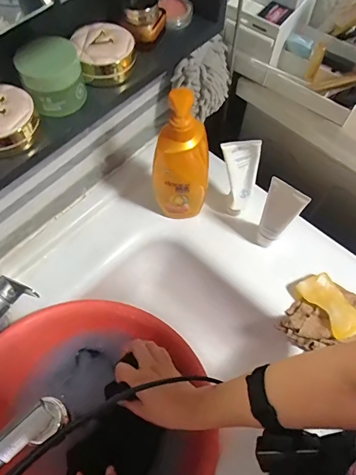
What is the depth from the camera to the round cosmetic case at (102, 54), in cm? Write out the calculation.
Edge pixels: (70, 41), (135, 41)
Real size parallel to the image plane ≈ 7.3 cm
Apparent size = 135 - 70 = 65 px
Focal length ≈ 370 px
Depth = focal length × real size / apparent size = 370 × 7.3 / 65 = 41.6 cm
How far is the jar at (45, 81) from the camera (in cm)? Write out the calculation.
Edge pixels: (37, 38), (68, 115)
Real size parallel to the image plane ≈ 8.5 cm
Apparent size = √((68 - 37)² + (115 - 38)²) = 83 px
Depth = focal length × real size / apparent size = 370 × 8.5 / 83 = 37.9 cm
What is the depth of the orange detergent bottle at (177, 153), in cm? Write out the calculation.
Edge pixels: (180, 87), (180, 219)
Real size parallel to the image plane ≈ 19.6 cm
Apparent size = 219 - 87 = 132 px
Depth = focal length × real size / apparent size = 370 × 19.6 / 132 = 54.9 cm
